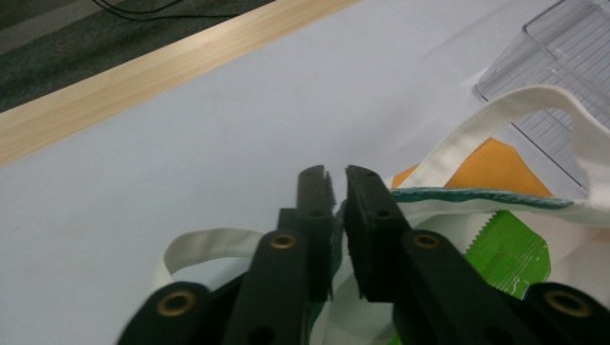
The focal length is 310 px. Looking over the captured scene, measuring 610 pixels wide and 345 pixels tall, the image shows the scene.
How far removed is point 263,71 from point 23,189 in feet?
0.73

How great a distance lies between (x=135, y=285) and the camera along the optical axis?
0.22 meters

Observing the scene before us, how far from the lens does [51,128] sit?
28.1 cm

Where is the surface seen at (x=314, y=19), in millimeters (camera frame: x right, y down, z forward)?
(13, -179, 365)

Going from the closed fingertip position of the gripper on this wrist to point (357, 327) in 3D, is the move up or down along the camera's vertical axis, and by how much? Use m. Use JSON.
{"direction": "down", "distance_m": 0.091}

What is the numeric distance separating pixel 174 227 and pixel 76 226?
7.2 centimetres

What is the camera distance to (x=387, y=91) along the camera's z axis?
0.31m

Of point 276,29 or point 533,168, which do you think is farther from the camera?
point 276,29

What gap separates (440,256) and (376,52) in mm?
310

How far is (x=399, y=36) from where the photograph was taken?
34.7 cm

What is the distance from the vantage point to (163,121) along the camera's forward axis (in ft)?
0.90

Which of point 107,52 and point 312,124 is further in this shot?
point 107,52

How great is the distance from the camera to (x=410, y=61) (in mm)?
334

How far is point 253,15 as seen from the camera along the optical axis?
0.36m

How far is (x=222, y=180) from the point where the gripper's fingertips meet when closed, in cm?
16.6

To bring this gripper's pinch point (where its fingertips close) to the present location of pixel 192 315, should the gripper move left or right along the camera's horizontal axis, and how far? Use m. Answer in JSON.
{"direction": "left", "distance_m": 0.030}

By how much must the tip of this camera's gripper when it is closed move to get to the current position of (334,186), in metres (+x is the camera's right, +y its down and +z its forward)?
(0.016, 0.006, 0.154)

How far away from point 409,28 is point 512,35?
0.13 meters

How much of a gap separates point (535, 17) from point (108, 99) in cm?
39.3

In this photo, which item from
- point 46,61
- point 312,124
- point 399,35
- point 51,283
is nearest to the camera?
point 51,283

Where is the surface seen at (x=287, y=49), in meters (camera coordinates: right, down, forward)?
(-0.017, -0.127, 0.323)

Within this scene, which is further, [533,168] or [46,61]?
[46,61]

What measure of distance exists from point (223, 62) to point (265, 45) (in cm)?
4.9

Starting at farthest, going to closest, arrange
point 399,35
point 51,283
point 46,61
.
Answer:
point 46,61 > point 399,35 > point 51,283

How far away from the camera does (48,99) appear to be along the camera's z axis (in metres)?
0.29

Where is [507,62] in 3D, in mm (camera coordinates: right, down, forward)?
(185, -99, 280)

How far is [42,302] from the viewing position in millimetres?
211
